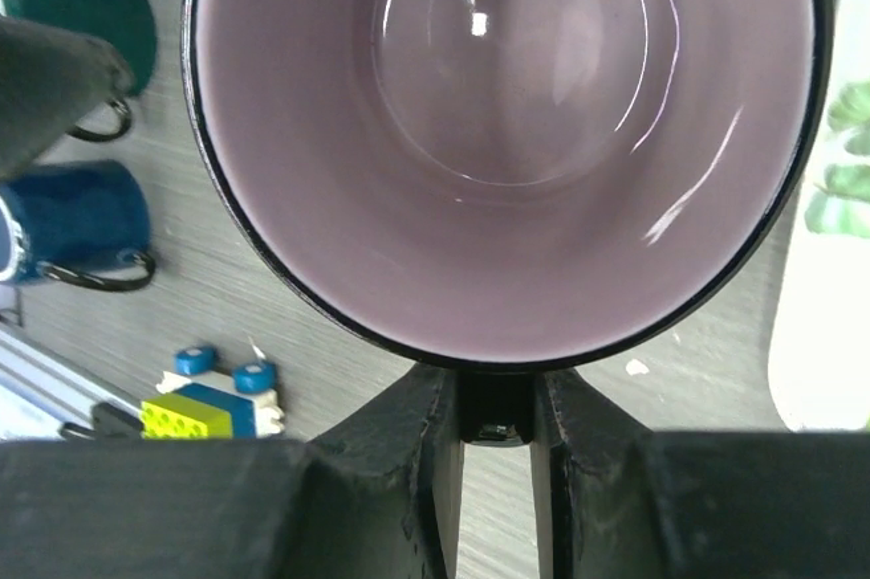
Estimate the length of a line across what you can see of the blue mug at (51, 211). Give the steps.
True size ≈ 8.4 cm
Edge pixels: (48, 165), (57, 280)
Size in pixels = √((57 − 48)² + (280 − 165)²) = 115 px
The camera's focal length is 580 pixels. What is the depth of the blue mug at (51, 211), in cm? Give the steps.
Depth = focal length × true size ÷ size in pixels = 580 × 8.4 ÷ 115 = 42.4 cm
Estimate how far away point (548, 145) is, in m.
0.14
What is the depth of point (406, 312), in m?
0.10
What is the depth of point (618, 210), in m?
0.12
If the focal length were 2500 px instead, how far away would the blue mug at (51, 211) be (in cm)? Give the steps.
Depth = focal length × true size ÷ size in pixels = 2500 × 8.4 ÷ 115 = 182.6 cm
